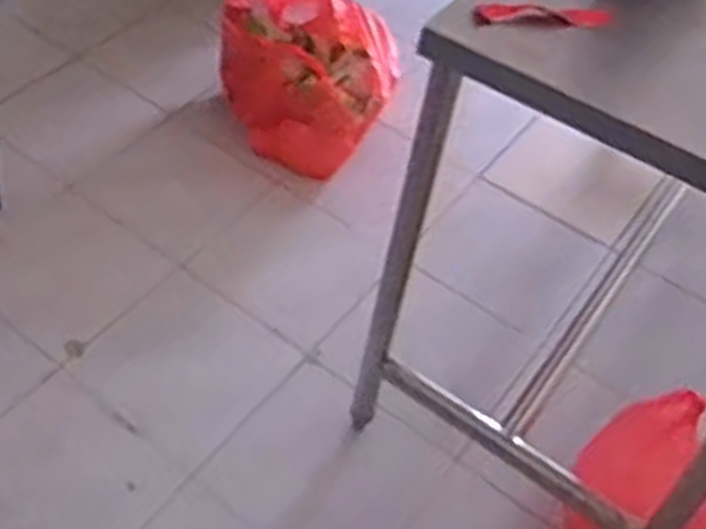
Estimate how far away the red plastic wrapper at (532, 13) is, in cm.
107.8
